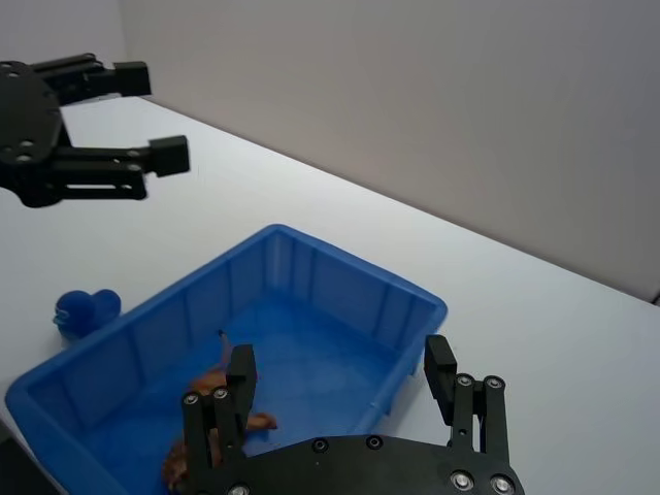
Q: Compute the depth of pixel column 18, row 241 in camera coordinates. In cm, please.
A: 43.8
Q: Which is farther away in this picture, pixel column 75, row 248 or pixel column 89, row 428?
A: pixel column 75, row 248
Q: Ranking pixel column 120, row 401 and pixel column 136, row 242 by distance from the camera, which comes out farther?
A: pixel column 136, row 242
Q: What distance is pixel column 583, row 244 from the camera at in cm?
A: 48.9
